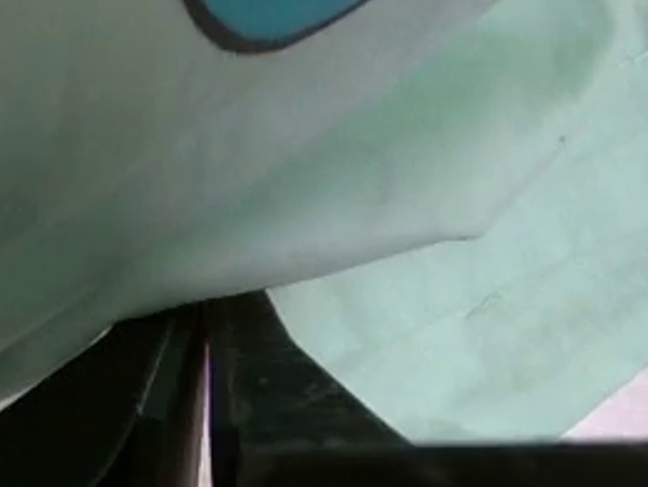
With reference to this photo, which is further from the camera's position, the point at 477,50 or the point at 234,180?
the point at 477,50

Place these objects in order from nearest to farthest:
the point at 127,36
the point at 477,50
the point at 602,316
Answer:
the point at 127,36
the point at 477,50
the point at 602,316

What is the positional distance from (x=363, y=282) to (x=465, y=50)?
4.3cm

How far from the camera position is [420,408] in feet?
0.557

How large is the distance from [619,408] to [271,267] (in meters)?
0.079

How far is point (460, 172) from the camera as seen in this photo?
0.140 meters

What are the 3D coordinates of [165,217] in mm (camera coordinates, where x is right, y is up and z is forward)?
(-19, 3, 115)

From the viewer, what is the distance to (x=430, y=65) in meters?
0.137

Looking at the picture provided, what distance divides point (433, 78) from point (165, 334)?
0.179 feet

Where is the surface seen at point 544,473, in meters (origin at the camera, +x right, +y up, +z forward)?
(0.008, -0.008, 0.035)

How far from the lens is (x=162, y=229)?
0.116 metres

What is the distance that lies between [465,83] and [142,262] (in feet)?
0.178

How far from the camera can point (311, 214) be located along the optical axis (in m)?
0.126

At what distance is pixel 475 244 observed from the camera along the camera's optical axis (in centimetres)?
16.2

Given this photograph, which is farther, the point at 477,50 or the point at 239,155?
the point at 477,50

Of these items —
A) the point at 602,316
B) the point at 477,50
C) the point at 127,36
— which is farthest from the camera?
the point at 602,316

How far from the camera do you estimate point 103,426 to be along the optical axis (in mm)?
83

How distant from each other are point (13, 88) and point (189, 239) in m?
0.028

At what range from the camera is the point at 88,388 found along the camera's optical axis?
92 millimetres

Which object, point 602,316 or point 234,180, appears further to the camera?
point 602,316

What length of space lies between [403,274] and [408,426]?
2.7 cm

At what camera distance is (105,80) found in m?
0.104

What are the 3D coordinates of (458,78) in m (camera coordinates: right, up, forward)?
(0.019, 0.024, 0.139)
